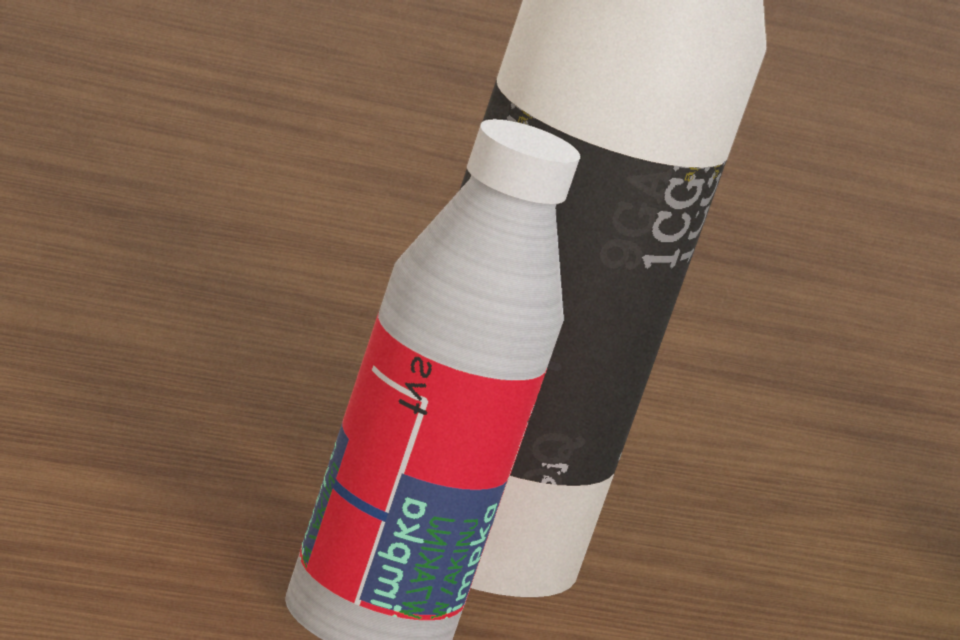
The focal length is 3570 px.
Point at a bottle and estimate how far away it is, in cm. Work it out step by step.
Location: (440, 402)
Edge pixels: (362, 361), (529, 417)
Size in the image = sqrt((529 - 362)^2 + (417 - 361)^2) = 176 px
Physical size: about 5.1 cm
Depth = focal length * physical size / size in the image = 3570 * 5.1 / 176 = 103.4 cm
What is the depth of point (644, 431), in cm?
130.8
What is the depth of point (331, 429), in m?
1.212
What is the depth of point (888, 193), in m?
1.725
